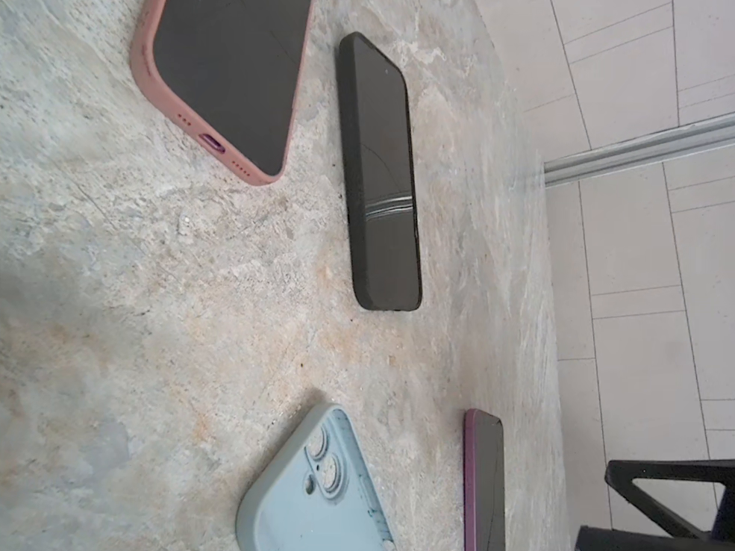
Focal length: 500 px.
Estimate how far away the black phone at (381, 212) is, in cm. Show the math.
Actual size ≈ 15.1 cm
Endpoints: (368, 40), (389, 310)
Apparent size = √((389 − 368)² + (310 − 40)²) = 271 px
Distance from the camera = focal length × actual size ÷ apparent size = 500 × 15.1 ÷ 271 = 27.9 cm
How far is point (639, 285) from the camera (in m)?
0.777
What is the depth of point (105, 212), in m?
0.155
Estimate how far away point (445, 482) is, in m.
0.350
